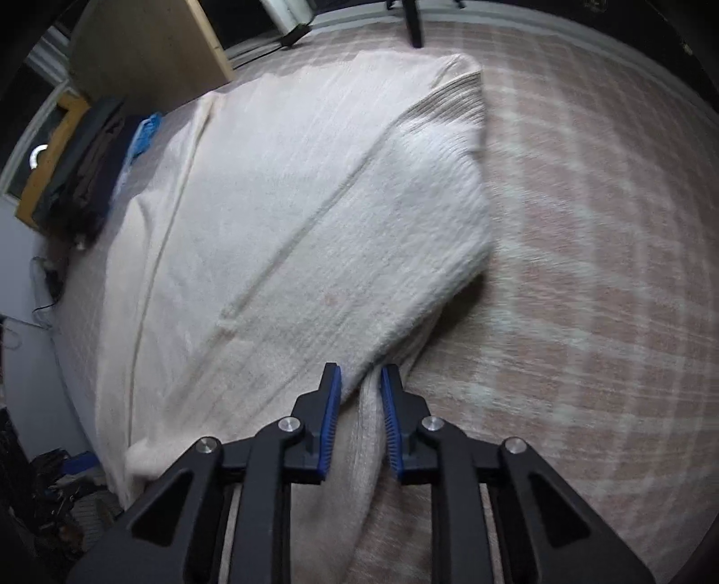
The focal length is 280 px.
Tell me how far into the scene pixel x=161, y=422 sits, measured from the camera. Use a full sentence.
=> The distance between the camera and pixel x=161, y=422 comes out to 14.1 cm.
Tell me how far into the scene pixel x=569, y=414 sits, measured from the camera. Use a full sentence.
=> The distance between the camera and pixel x=569, y=414 comes out to 10.2 cm.
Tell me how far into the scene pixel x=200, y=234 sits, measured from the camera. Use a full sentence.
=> The distance between the camera and pixel x=200, y=234 comes out to 19.0 cm.
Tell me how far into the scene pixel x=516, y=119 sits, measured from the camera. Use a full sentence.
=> The distance between the camera and pixel x=516, y=119 comes out to 13.9 cm.
